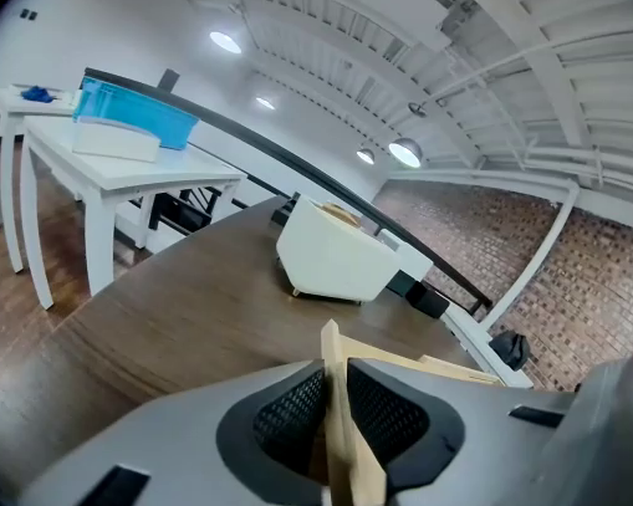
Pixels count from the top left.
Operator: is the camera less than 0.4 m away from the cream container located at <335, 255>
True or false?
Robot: true
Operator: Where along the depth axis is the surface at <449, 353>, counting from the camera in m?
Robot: 0.399
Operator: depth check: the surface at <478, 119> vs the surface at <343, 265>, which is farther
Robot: surface at <478, 119>
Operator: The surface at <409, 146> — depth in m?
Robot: 2.144
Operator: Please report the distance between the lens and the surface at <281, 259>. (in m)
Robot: 0.324
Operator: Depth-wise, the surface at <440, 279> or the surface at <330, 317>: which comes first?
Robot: surface at <330, 317>
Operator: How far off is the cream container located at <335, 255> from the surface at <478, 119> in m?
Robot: 3.341
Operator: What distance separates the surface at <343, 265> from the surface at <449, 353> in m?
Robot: 0.426
